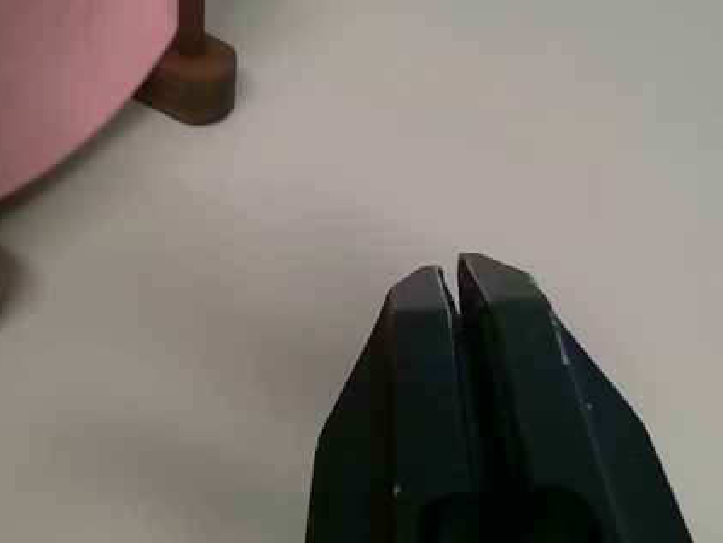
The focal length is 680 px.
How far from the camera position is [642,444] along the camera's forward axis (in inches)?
2.49

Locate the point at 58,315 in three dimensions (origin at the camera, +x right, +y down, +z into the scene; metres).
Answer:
(-0.073, 0.010, 0.166)

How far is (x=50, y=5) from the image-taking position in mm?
186

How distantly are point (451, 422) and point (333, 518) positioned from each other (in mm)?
14

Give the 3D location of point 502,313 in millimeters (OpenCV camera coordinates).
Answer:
(15, 5, 73)

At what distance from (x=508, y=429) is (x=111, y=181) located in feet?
0.512

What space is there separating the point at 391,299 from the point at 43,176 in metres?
0.140

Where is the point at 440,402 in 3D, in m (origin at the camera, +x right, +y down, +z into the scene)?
(0.008, 0.012, 0.065)

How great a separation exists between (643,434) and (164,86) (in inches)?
6.93

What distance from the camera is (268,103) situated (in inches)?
8.83

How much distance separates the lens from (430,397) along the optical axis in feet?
0.213

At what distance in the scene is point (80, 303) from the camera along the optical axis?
0.551 feet

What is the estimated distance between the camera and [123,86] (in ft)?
0.643

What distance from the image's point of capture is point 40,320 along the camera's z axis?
16.4 centimetres

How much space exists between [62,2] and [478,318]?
0.552ft

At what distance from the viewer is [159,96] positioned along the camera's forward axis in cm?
20.4

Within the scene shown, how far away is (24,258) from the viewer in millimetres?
172
